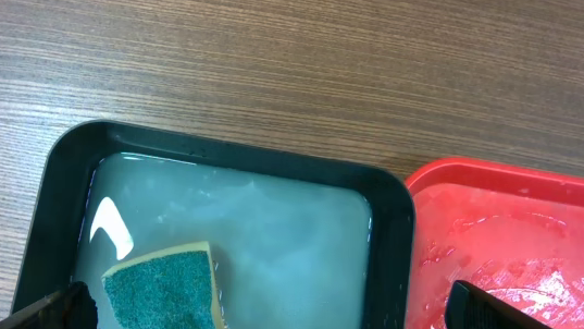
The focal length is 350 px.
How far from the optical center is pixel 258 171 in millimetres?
214

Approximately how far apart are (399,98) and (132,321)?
21.0 centimetres

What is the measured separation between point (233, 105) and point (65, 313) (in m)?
0.166

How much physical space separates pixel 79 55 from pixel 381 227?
0.709 ft

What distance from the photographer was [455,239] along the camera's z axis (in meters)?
0.230

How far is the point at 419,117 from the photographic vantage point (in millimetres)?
244

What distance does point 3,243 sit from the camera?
0.626 feet

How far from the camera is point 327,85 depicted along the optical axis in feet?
0.784

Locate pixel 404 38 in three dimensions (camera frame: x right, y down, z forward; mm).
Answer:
(78, -88, 253)

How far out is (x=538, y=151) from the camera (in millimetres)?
253

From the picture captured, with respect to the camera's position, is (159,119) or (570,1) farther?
(570,1)

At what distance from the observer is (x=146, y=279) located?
170 millimetres

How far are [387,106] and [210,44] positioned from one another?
0.125 meters

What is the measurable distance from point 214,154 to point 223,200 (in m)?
0.031

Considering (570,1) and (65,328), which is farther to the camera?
(570,1)

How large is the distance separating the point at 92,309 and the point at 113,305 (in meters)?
0.089

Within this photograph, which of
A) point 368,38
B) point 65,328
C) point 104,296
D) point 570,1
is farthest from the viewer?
point 570,1

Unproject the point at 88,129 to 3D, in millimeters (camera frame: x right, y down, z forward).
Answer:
(-104, -18, 174)

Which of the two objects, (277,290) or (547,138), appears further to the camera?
(547,138)

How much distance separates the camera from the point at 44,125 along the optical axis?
8.12 inches

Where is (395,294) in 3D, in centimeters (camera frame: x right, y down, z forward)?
(5.4, 6.8, 18.6)

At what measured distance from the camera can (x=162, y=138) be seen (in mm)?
185

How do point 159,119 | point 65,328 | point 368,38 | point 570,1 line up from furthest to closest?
point 570,1 → point 368,38 → point 159,119 → point 65,328
